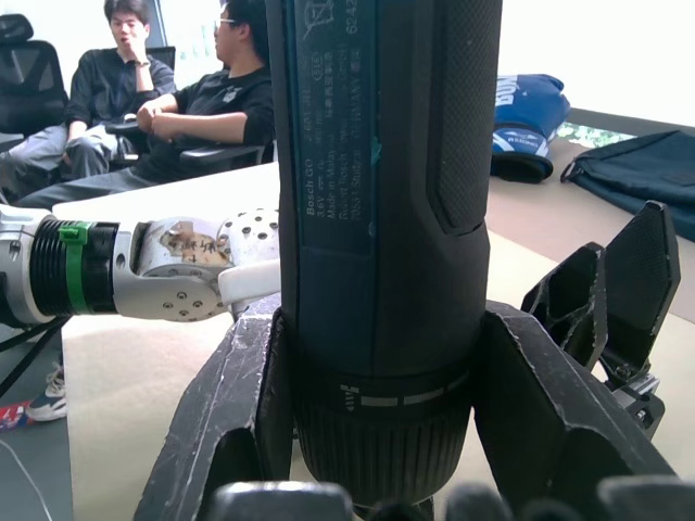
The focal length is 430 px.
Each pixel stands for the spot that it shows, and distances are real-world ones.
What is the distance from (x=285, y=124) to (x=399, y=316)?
0.035 metres

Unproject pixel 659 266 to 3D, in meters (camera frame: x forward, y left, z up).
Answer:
(0.163, -0.119, -0.004)

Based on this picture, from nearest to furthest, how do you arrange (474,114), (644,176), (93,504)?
1. (474,114)
2. (93,504)
3. (644,176)

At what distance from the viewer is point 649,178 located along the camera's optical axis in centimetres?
48.8

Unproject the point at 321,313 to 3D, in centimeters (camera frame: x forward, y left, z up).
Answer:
(7.1, 0.5, -0.9)

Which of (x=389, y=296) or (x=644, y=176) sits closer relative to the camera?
(x=389, y=296)

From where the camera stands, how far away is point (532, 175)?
0.573 m

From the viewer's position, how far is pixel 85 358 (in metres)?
0.290

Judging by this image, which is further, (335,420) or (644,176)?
(644,176)

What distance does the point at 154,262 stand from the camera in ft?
0.787

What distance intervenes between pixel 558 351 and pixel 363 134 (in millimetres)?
46

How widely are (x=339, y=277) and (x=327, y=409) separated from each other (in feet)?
0.088

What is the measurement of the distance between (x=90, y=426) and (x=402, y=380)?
244mm

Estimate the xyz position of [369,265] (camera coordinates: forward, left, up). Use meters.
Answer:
(0.065, -0.003, -0.001)

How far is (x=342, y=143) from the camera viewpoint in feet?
0.204

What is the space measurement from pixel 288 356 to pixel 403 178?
41 millimetres

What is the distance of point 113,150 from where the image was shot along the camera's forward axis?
4.912 ft

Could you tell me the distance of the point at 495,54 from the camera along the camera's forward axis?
0.212ft

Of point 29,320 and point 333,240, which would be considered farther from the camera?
point 29,320

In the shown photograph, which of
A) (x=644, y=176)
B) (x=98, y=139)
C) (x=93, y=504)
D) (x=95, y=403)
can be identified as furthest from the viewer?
(x=98, y=139)

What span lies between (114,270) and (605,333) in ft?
0.776

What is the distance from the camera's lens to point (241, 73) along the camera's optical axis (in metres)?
1.308

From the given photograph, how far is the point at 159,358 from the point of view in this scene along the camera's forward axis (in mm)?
291
